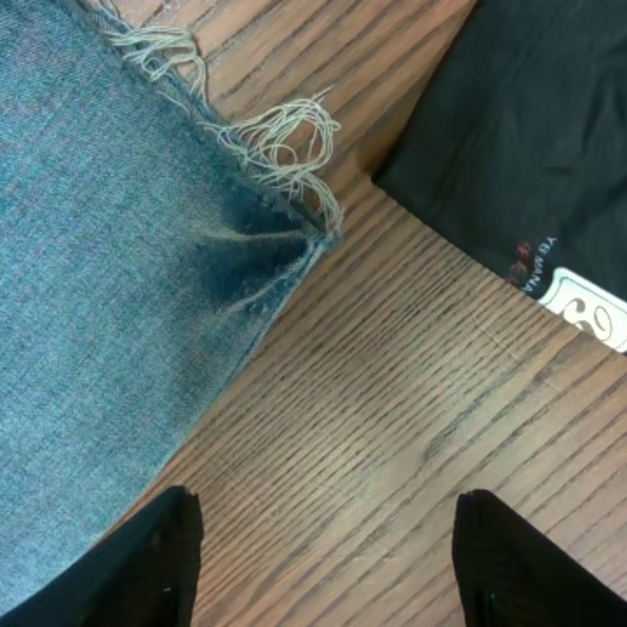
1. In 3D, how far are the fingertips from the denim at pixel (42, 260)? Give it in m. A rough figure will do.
0.11 m.
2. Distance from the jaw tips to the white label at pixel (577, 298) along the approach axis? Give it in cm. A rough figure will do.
9 cm.
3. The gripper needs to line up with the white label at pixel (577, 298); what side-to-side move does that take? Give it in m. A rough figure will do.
Right 0.08 m.
